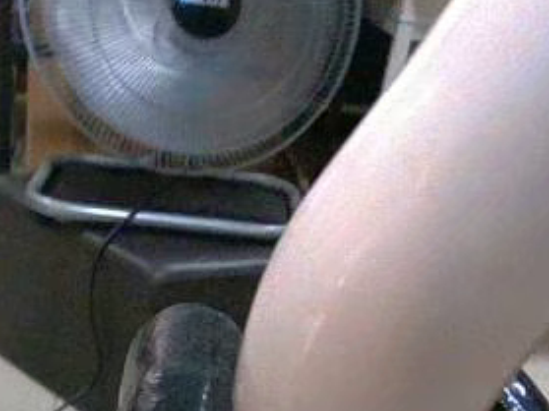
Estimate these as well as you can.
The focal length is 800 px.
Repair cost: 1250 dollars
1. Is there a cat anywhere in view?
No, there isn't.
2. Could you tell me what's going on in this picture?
A round fan with a wire guard stands on a floor with a tubular metal frame beneath it. A large, smooth, pale shape fills the right side in the foreground, and a dark rounded object sits at the bottom. A thin black cord runs down the left side.
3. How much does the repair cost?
The repair costs 1250 dollars.
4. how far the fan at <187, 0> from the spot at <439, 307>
95.7 cm
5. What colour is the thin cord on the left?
Black.
